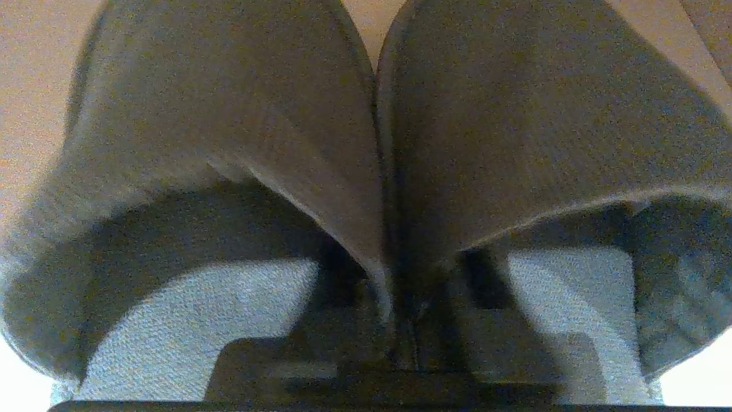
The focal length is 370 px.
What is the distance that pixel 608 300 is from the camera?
14.0 centimetres

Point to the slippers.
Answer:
(377, 143)

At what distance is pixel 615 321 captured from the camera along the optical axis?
140mm

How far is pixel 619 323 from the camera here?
14.0 centimetres
